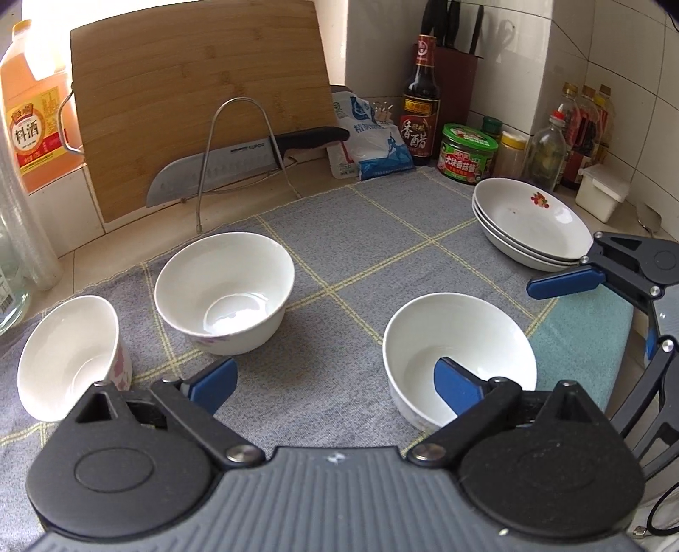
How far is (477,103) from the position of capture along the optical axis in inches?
20.62

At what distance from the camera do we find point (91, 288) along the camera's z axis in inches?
10.80

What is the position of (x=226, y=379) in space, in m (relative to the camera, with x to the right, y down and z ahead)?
(-0.047, 0.041, 0.128)

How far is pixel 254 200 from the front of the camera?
41.5 cm

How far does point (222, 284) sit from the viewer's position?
0.880 feet

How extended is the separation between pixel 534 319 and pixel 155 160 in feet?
1.454

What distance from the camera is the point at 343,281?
30.5cm

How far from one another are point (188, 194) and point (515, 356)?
1.220 ft

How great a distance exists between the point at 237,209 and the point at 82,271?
0.225 metres

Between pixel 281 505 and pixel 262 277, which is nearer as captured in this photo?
pixel 281 505

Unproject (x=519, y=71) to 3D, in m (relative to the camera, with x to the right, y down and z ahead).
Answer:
(0.340, -0.398, 0.411)

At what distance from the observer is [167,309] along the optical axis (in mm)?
209

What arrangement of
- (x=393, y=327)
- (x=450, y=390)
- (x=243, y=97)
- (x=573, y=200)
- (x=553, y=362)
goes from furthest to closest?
(x=573, y=200) → (x=243, y=97) → (x=553, y=362) → (x=393, y=327) → (x=450, y=390)

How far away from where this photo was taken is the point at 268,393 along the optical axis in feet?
0.710

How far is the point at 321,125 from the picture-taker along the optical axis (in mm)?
425

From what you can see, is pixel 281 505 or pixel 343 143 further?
pixel 343 143

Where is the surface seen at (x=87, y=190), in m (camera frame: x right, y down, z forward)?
(-0.326, -0.125, 0.306)

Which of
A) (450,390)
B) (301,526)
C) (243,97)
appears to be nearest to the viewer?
(301,526)

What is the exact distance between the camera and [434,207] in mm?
420

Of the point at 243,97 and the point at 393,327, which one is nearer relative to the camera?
the point at 393,327

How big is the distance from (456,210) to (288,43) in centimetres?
33.9

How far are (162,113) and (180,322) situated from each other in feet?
0.805

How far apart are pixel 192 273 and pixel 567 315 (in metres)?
0.381
